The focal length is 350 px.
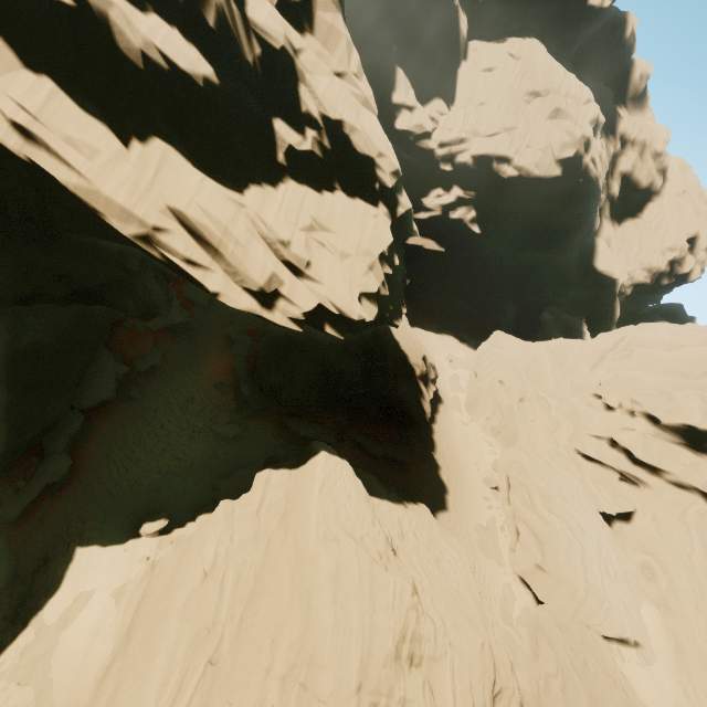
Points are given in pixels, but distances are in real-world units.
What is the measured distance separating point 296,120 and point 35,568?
827 inches

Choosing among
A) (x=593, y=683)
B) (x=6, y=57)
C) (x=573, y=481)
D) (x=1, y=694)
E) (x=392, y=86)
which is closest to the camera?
(x=6, y=57)

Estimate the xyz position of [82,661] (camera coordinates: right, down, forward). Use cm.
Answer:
(-939, 1065, 1224)

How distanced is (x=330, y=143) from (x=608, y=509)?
3665 centimetres

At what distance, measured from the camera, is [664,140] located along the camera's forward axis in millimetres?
79688

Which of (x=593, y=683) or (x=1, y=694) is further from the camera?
(x=593, y=683)

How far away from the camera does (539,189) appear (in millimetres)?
55969

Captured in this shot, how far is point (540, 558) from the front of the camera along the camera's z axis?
86.0 feet

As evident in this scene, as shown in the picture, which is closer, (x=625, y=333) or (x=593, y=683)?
(x=593, y=683)

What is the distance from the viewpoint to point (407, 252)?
194 feet

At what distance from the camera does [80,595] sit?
44.6 feet

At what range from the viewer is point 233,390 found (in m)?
27.0

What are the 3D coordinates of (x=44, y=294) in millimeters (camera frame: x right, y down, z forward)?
(-12337, -2362, 14125)

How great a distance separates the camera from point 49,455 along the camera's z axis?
1648 centimetres

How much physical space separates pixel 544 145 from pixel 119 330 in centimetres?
5964

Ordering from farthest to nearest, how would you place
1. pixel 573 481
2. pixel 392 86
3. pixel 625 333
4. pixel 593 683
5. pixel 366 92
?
pixel 392 86
pixel 625 333
pixel 573 481
pixel 593 683
pixel 366 92

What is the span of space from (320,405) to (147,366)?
13.0 metres

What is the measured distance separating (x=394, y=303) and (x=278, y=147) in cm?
895

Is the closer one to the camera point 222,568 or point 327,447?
point 222,568

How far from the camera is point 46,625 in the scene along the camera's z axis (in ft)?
42.0

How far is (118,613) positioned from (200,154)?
17.3 metres

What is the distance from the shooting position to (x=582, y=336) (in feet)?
250

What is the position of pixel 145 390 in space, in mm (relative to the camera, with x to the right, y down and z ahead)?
(-13769, 2447, 23375)
